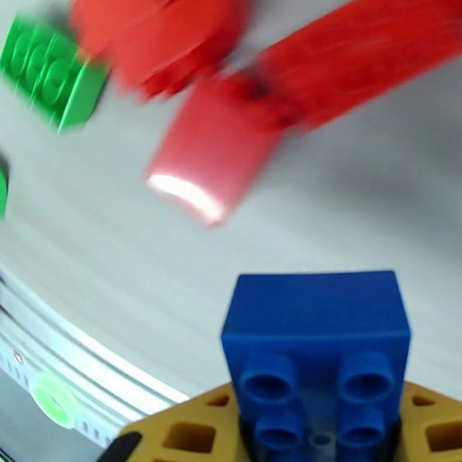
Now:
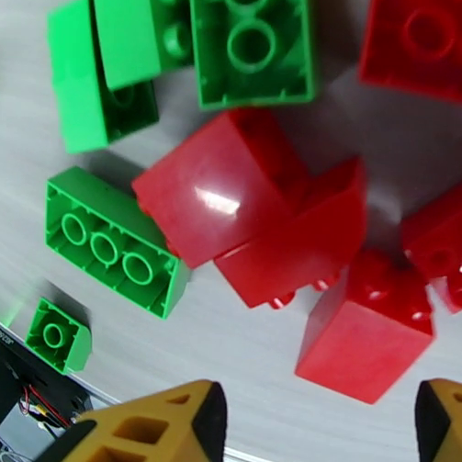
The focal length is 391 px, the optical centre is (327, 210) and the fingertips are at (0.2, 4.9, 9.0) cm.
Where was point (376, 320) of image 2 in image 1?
[220, 112]
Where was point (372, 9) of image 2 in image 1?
out of view
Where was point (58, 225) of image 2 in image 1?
[8, 61]
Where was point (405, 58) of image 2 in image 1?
out of view
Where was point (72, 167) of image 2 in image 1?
[36, 16]
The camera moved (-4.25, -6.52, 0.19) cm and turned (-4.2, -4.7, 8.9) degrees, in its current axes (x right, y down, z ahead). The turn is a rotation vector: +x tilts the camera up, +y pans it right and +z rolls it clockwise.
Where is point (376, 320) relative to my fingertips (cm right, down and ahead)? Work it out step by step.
Match in image 1: (220, 112)
Lens distortion: small
Corrected for the turn = (220, 112) rotated by (4.2, 4.7, -8.9) degrees = (236, 99)
Disparity in y = 99 − 320 = -221 px
Pixels from centre = 99 − 210 = -111 px
Depth = (focal length × move down − pixels from centre × move ahead) / disparity = (391 × (-6.52) − (-111) × 0.19) / (-221) = (-2549.32 − (-21.09)) / (-221) = -2528.23 / (-221) = 11.4 cm
Right of the camera = (x − centre x) × depth / focal length = (376 − 327) × 11.4 / 391 = 1.4 cm
Down from the camera = (y − centre y) × depth / focal length = (320 − 210) × 11.4 / 391 = 3.2 cm
Offset = (right, down, depth) − fingertips = (1.4, 3.2, 11.4) − (0.2, 4.9, 9.0) = (1.2, -1.7, 2.4) cm
If I closed now, would that point be between the fingertips? no
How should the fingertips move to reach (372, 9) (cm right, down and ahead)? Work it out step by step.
Match in image 1: out of view, so can't triangulate
Estimated depth ≈ 8.3 cm
Right of the camera ≈ 1.1 cm
Down from the camera ≈ -4.8 cm
Offset = (right, down, depth) − fingertips = (1.1, -4.8, 8.3) − (0.2, 4.9, 9.0) = (0.9, -9.7, -0.7) cm
If I closed now, would that point be between the fingertips? no
